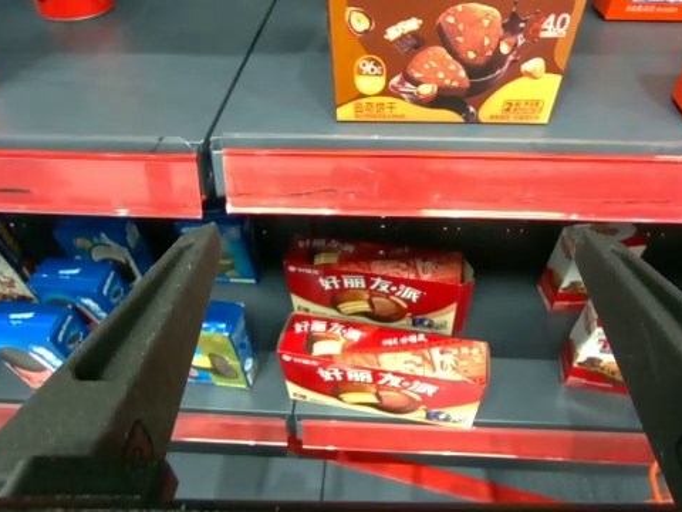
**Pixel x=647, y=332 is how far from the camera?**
Depth: 8.9 cm.

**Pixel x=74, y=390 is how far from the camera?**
Depth: 7.5 cm.

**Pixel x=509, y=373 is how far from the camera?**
Depth: 57.1 cm.

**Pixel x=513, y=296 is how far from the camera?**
Depth: 64.5 cm.

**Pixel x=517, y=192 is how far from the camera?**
Depth: 27.9 cm.

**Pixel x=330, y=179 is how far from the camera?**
Depth: 28.6 cm.

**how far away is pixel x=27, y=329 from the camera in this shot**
I'd estimate 52.7 cm.

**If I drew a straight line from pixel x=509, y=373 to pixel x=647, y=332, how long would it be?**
approx 52.3 cm

